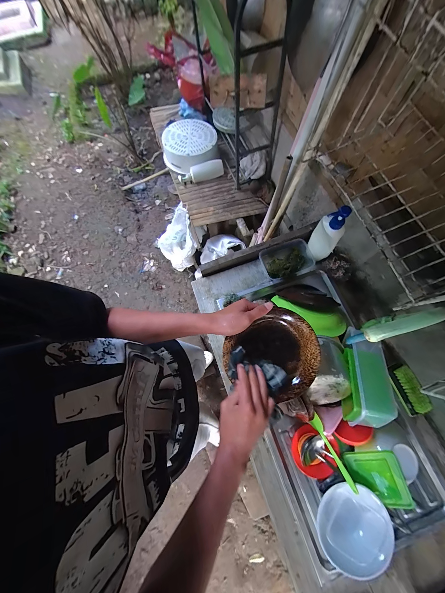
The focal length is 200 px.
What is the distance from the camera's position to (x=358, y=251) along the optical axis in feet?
2.065

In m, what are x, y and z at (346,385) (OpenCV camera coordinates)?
(0.297, 0.213, 0.489)

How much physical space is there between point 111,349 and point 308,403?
0.452 metres

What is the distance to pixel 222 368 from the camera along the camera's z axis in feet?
2.084

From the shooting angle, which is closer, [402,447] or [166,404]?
[166,404]

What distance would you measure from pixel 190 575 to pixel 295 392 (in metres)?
0.291

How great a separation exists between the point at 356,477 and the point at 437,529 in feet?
0.811

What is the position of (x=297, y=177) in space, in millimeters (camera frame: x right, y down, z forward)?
(231, -367, 631)

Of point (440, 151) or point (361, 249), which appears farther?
point (361, 249)

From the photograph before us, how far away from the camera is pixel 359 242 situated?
24.62 inches

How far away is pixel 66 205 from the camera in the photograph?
201.4 centimetres

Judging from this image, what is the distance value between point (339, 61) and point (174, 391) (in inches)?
31.32

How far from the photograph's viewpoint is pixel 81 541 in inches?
6.67

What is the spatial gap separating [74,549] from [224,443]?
0.225 metres

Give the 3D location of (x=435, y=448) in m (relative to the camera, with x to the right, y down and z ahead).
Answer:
(0.601, 0.427, 0.574)

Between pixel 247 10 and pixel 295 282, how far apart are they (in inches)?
39.53

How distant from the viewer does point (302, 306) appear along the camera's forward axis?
587 millimetres

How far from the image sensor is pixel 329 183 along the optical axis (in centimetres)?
74.7

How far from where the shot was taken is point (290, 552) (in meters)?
0.515

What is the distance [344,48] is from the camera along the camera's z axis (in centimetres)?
44.3

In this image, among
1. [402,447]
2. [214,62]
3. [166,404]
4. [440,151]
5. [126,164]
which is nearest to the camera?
[166,404]

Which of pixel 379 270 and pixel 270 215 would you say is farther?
pixel 270 215

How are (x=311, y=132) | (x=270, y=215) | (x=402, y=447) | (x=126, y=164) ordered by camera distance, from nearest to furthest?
(x=402, y=447), (x=311, y=132), (x=270, y=215), (x=126, y=164)
